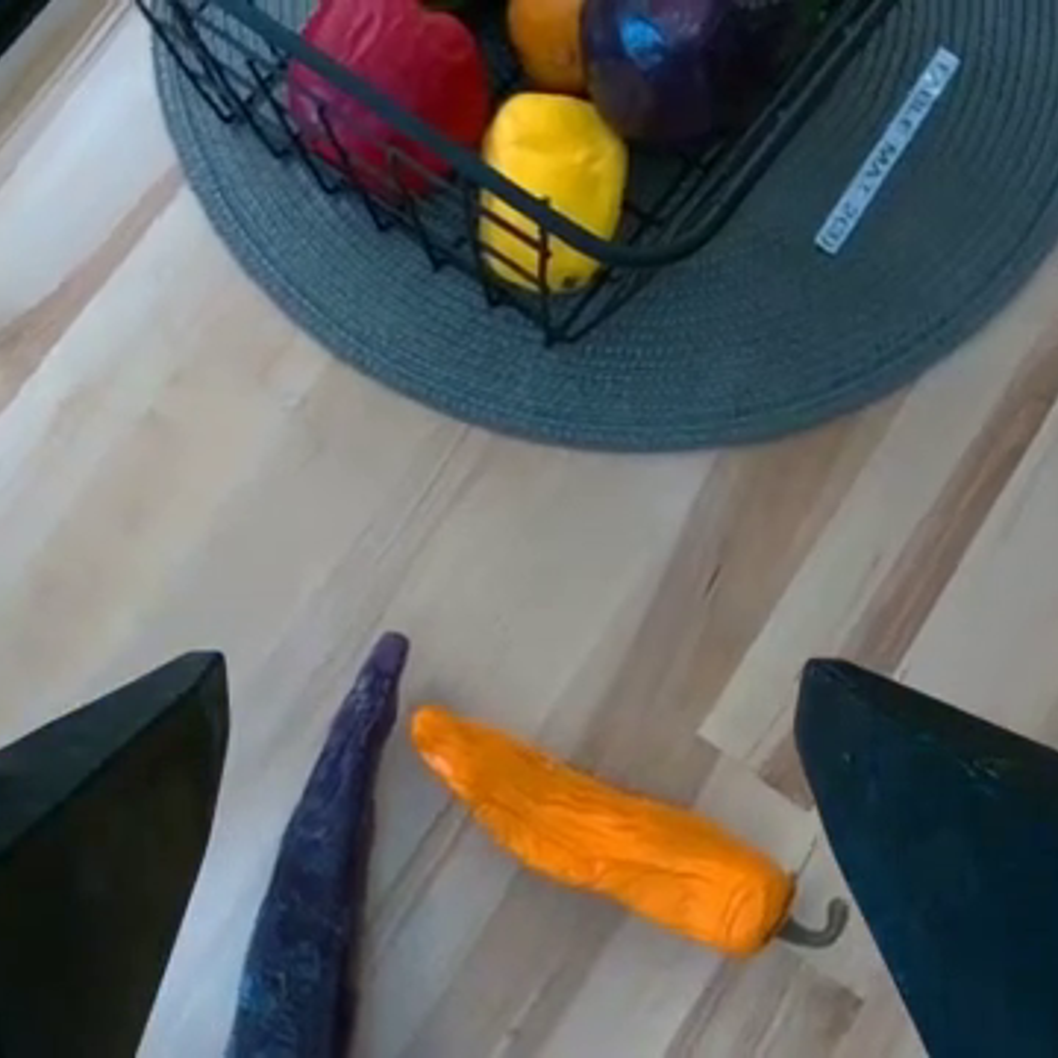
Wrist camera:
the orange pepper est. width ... 32 millimeters
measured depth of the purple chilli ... 286 millimeters
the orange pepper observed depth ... 285 millimeters
